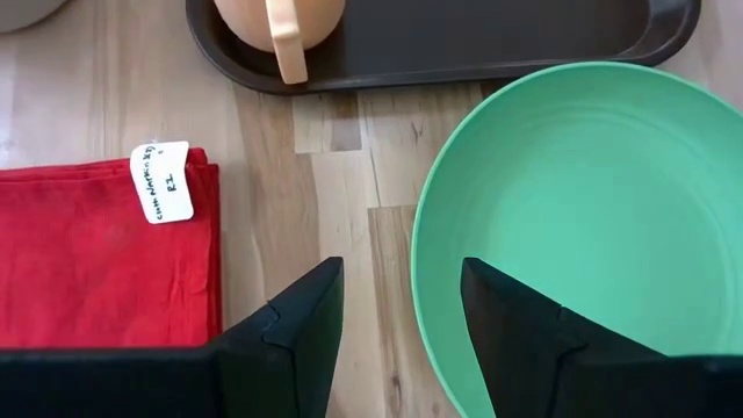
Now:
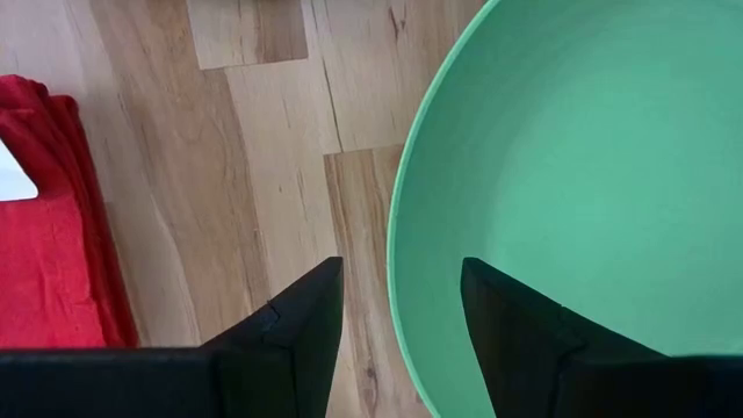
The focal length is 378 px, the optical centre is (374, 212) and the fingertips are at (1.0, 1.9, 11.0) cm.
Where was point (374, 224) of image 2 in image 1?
[400, 258]
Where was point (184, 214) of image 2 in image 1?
[271, 242]
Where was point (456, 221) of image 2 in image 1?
[459, 255]
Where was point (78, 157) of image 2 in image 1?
[216, 199]
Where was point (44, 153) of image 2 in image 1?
[203, 192]
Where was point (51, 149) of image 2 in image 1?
[206, 190]
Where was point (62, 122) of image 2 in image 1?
[212, 177]
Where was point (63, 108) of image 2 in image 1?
[213, 170]
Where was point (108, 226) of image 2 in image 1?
[220, 247]
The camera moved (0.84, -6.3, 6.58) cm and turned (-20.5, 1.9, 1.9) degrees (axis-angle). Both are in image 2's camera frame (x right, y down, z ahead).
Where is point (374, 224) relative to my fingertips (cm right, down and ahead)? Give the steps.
Same point in image 1: (400, 258)
Lens distortion: small
Corrected for the turn = (400, 258) rotated by (20.5, -1.9, -1.9) degrees = (387, 120)
Parallax in y = 120 - 224 = -104 px
Pixels from centre = 120 - 212 = -92 px
Depth = (focal length · move down - pixels from centre · move ahead) / parallax = (378 · (-6.3) - (-92) · 6.58) / (-104) = (-2381.4 - (-605.36)) / (-104) = -1776.04 / (-104) = 17.1 cm
Right of the camera = (x - centre x) · depth / focal length = (374 - 374) · 17.1 / 378 = 0.0 cm
Down from the camera = (y - centre y) · depth / focal length = (224 - 212) · 17.1 / 378 = 0.5 cm
From the fingertips = (right, down, depth) - fingertips = (0.0, 0.5, 17.1) - (1.0, 1.9, 11.0) = (-1.0, -1.4, 6.1) cm
If I closed now, would that point be between the fingertips? no
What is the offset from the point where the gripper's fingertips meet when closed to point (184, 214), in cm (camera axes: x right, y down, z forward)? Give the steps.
Same point in image 1: (271, 242)
Lens distortion: small
Corrected for the turn = (271, 242) rotated by (20.5, -1.9, -1.9) degrees = (252, 107)
Parallax in y = 107 - 214 = -107 px
Pixels from centre = 107 - 212 = -105 px
Depth = (focal length · move down - pixels from centre · move ahead) / parallax = (378 · (-6.3) - (-105) · 6.58) / (-107) = (-2381.4 - (-690.9)) / (-107) = -1690.5 / (-107) = 15.8 cm
Right of the camera = (x - centre x) · depth / focal length = (184 - 374) · 15.8 / 378 = -7.9 cm
Down from the camera = (y - centre y) · depth / focal length = (214 - 212) · 15.8 / 378 = 0.1 cm
From the fingertips = (right, down, depth) - fingertips = (-7.9, 0.1, 15.8) - (1.0, 1.9, 11.0) = (-8.9, -1.8, 4.8) cm
If I closed now, would that point be between the fingertips? no
